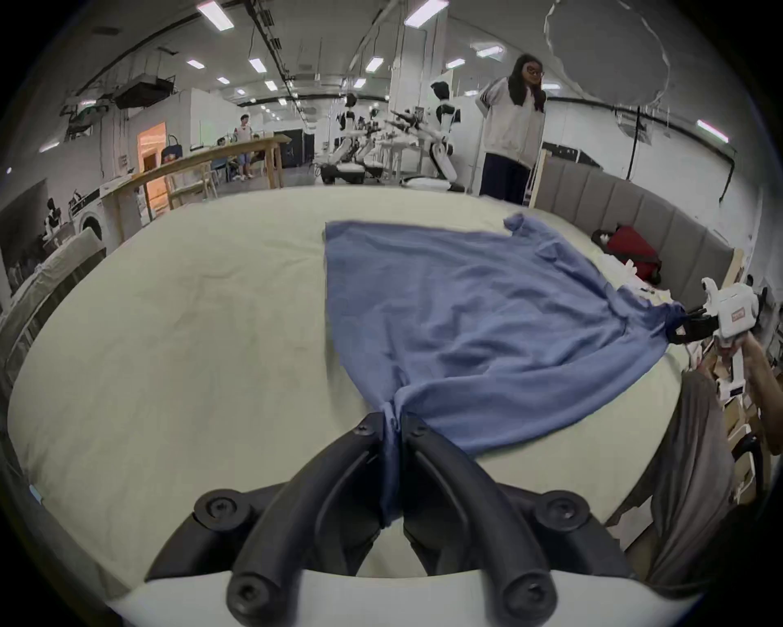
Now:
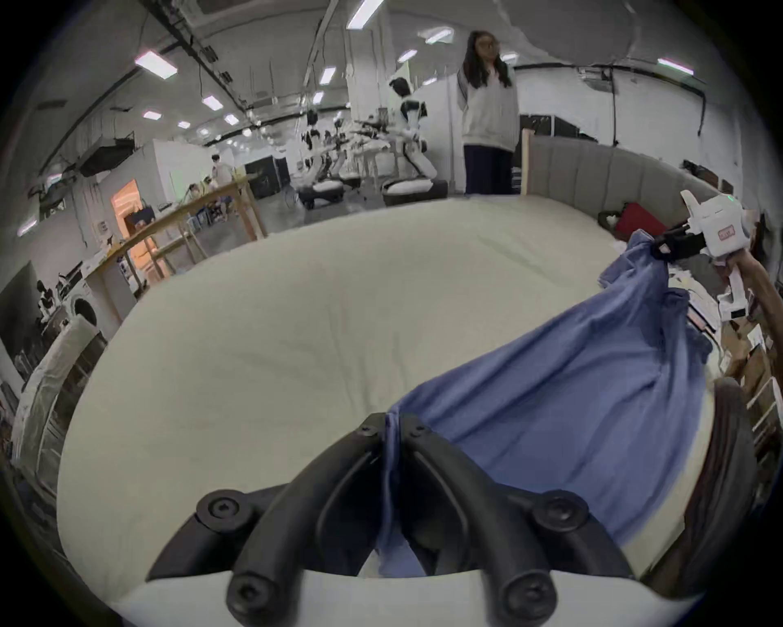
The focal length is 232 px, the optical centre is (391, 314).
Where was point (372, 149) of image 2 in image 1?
[400, 143]
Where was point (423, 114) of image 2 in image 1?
[456, 120]
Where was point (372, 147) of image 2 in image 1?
[401, 142]
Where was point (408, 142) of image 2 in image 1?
[436, 143]
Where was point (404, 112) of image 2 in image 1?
[439, 114]
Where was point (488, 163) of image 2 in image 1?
[505, 175]
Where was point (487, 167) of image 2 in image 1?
[504, 178]
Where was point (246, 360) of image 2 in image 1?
[267, 246]
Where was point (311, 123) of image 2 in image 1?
[349, 105]
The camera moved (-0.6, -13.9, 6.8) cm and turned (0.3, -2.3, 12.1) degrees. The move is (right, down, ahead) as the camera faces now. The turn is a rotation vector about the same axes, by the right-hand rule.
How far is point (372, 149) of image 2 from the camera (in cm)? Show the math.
Same point in image 1: (400, 143)
Lens distortion: too large to triangulate
Depth by eye ~ 312.2 cm
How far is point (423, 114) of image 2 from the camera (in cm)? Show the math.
Same point in image 1: (456, 120)
Lens distortion: too large to triangulate
Depth by eye ~ 175.4 cm
